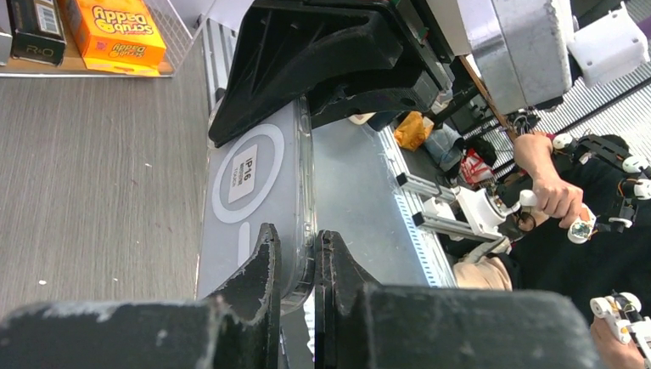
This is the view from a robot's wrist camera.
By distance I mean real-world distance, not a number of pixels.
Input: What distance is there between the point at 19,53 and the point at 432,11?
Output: Around 471 millimeters.
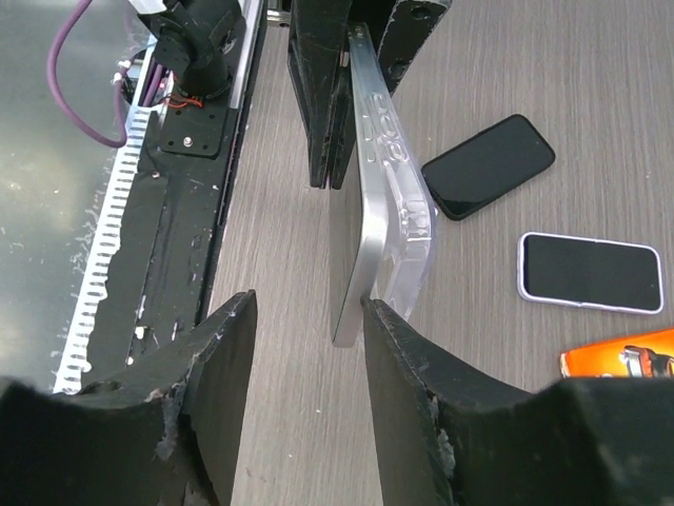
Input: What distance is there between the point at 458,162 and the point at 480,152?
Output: Around 30 millimeters.
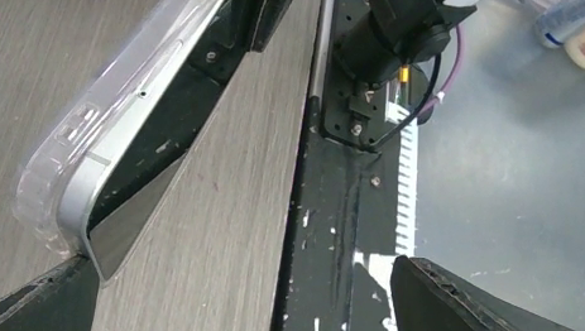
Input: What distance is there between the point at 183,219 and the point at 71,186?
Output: Around 324 millimeters.
